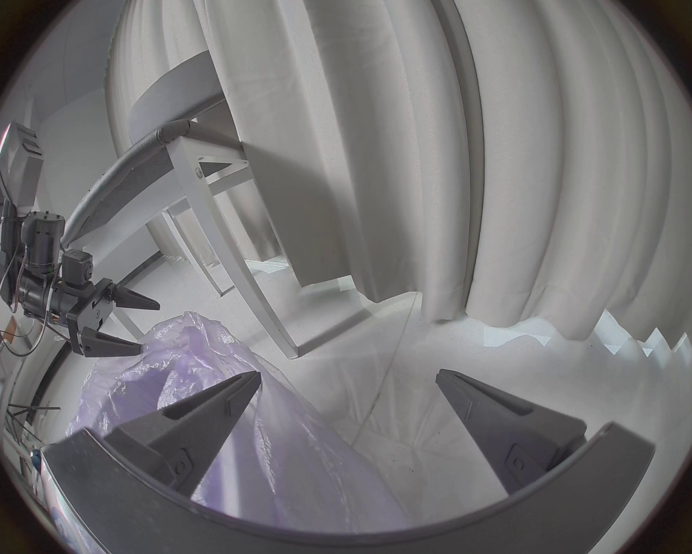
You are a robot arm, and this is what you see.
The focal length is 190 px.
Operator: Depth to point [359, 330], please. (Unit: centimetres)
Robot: 40.8 centimetres.
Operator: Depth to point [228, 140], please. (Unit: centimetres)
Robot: 27.3 centimetres.
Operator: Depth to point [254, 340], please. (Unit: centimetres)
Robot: 43.2 centimetres.
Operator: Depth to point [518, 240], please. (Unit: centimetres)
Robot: 19.4 centimetres.
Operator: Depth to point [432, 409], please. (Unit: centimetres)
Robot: 24.1 centimetres.
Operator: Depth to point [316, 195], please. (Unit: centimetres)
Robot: 40.2 centimetres.
